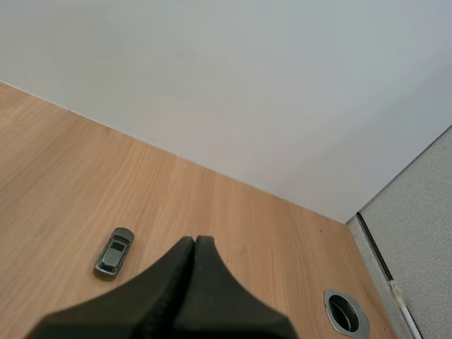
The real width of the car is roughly 2.5 cm.
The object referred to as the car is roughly 6.4 cm long.
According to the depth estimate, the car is 29.5 cm from the camera.
